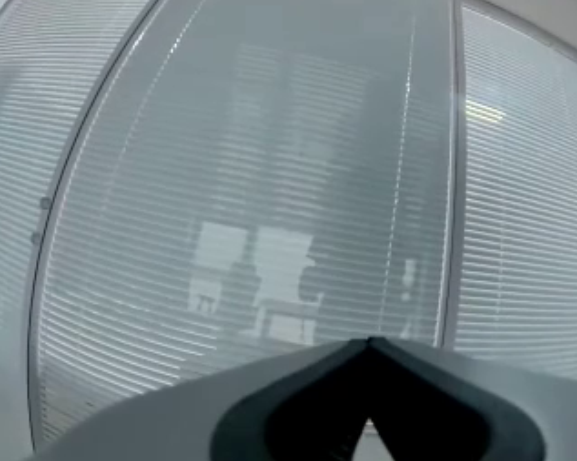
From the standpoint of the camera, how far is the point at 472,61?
68.0 centimetres

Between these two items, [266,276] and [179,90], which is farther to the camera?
[179,90]

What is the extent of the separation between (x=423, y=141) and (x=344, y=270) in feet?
1.349

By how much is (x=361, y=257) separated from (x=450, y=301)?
0.838 ft

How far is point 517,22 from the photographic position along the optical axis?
2.264ft

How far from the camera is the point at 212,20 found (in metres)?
0.747

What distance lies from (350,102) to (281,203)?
1.093 feet

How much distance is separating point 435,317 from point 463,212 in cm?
28.8

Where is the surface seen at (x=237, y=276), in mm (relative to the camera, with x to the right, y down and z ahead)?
(-116, 103, 638)

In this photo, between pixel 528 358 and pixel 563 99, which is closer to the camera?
pixel 528 358

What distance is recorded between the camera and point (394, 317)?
1.973 feet

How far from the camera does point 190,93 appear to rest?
2.332 ft

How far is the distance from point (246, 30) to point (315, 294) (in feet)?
2.576

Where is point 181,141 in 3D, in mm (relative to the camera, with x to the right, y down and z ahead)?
(-282, -221, 691)

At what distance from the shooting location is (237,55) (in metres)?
0.721

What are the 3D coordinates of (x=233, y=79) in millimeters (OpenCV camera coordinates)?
(-167, -409, 710)

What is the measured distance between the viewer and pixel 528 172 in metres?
0.619

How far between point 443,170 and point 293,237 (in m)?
0.435

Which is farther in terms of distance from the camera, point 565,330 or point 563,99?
point 563,99

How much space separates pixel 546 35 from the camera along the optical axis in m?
0.668

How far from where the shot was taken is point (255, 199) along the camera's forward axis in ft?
2.165
